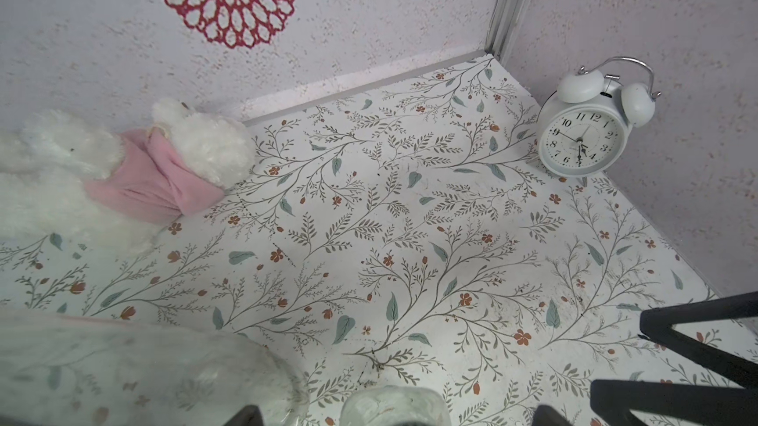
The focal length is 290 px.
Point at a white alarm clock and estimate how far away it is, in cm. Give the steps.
Location: (589, 116)
Opposite edges: (559, 84), (626, 141)
Apparent size = √((626 - 559)² + (141 - 84)²) = 88 px
Physical size ≈ 10.5 cm
Depth = focal length · physical size / apparent size = 290 · 10.5 / 88 = 34.6 cm
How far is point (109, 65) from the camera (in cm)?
36.8
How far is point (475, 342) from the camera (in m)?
0.332
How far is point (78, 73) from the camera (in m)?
0.360
